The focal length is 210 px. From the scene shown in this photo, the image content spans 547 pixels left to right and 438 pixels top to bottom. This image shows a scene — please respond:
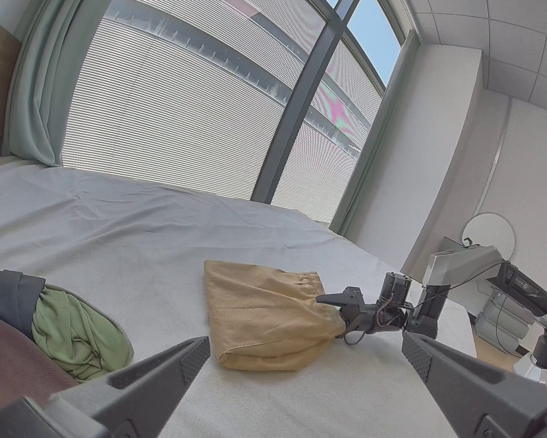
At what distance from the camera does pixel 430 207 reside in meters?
1.624

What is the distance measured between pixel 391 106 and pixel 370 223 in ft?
4.294

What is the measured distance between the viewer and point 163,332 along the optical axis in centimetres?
25.7

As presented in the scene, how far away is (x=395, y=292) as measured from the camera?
1.117ft

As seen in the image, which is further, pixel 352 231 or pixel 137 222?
pixel 352 231

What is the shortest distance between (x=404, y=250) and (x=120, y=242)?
2.134 meters

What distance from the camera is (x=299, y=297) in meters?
0.392

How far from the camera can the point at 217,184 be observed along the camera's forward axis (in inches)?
54.47

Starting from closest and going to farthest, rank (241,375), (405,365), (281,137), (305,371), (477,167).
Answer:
(241,375)
(305,371)
(405,365)
(281,137)
(477,167)

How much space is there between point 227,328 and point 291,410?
0.142 meters

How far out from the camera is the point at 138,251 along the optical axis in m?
0.408

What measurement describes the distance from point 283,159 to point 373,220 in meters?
1.175

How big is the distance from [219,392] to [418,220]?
2106 millimetres

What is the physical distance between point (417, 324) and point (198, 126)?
133.5cm

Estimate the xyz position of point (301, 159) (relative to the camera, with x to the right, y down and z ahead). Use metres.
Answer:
(0.220, -0.494, 1.651)

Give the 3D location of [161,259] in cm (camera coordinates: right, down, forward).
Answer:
(-24.6, 8.3, 42.1)

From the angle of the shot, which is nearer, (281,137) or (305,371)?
(305,371)

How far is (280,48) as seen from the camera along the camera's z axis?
1212mm

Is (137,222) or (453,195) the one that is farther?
(453,195)

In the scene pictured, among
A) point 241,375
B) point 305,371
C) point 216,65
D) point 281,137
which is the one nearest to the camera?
point 241,375

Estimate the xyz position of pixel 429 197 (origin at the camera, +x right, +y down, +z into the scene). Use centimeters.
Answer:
(148.9, -23.1, 163.5)

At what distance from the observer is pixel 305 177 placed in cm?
176.0

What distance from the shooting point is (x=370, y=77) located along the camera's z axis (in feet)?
5.945
